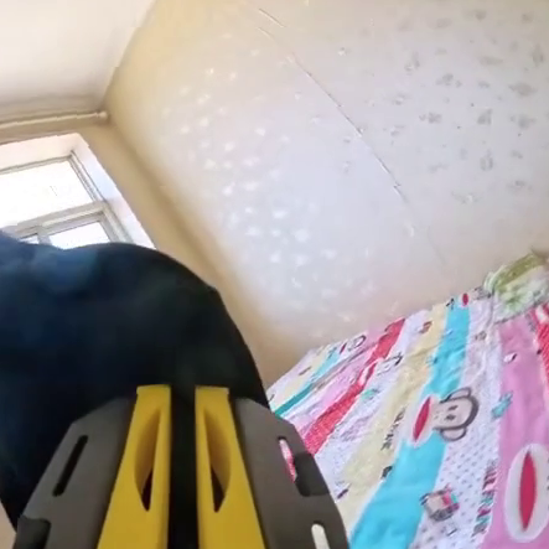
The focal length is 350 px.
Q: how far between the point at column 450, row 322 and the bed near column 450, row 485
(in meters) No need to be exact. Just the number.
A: 1.0
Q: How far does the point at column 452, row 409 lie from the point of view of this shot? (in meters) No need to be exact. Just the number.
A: 0.7
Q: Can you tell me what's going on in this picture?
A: A gripper with yellow and grey jaws is in front of a dark, rounded fabric-like object in a room with pale walls, a window and a colourful striped cover printed with cartoon monkeys.
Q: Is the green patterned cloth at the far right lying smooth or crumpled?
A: Crumpled
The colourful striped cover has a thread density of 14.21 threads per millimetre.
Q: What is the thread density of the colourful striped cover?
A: 14.21 threads per millimetre
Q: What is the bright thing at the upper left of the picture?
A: It is a window with daylight coming through.
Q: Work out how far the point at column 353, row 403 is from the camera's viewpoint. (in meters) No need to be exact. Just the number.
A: 1.1
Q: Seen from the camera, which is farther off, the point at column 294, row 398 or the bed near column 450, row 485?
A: point at column 294, row 398
